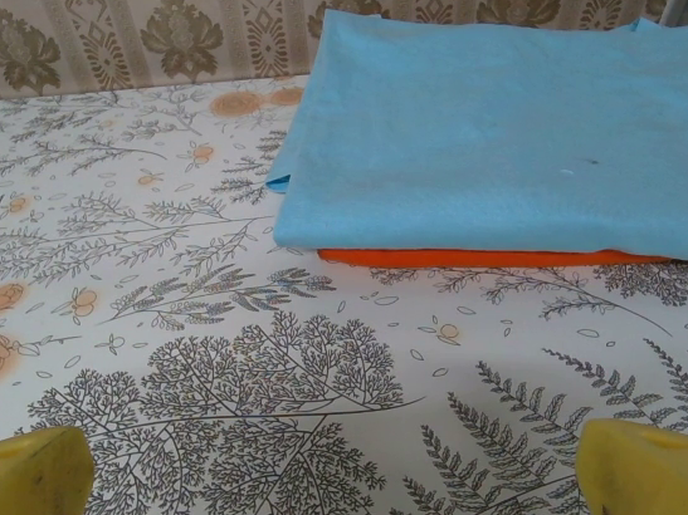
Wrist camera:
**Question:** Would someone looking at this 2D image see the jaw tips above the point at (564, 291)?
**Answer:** no

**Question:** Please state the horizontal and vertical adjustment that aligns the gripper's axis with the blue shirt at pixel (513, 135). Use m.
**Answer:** right 0.093 meters, up 0.025 meters

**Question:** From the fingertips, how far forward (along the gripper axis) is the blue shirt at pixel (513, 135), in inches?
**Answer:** about 7.0 inches

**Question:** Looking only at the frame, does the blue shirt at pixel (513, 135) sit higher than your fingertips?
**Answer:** yes

